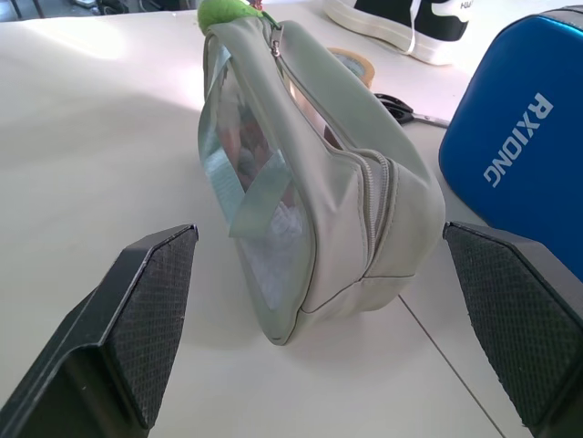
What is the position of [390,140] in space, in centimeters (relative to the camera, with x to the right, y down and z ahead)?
(6.4, -4.9, 22.2)

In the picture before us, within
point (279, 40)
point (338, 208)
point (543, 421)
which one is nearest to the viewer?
point (543, 421)

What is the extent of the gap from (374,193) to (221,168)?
15.4 centimetres

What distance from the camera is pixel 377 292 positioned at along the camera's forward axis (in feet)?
0.785

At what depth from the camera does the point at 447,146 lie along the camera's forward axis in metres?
0.380

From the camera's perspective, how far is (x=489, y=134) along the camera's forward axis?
33.3cm

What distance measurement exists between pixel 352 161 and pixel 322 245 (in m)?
0.050

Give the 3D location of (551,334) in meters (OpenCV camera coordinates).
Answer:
(0.046, 0.020, 0.062)

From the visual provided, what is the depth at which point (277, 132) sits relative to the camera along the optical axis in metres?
0.209

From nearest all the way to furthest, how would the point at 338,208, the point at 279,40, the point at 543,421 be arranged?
the point at 543,421, the point at 338,208, the point at 279,40

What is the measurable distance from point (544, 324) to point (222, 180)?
0.869 ft

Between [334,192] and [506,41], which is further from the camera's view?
[506,41]

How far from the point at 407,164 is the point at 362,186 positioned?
0.131 ft

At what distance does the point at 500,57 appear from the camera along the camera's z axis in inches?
12.00

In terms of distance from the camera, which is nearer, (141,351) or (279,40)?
(141,351)

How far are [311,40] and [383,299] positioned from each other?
0.672 feet

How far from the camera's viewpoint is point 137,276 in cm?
6.8

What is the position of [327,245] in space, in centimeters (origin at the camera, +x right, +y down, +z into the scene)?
(2.1, 1.4, 18.7)

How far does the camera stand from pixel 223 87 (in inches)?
11.41

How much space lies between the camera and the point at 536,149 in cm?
30.1

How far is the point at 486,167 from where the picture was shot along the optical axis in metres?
0.345

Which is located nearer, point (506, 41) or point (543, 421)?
point (543, 421)

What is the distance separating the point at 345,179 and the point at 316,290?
6.4 centimetres
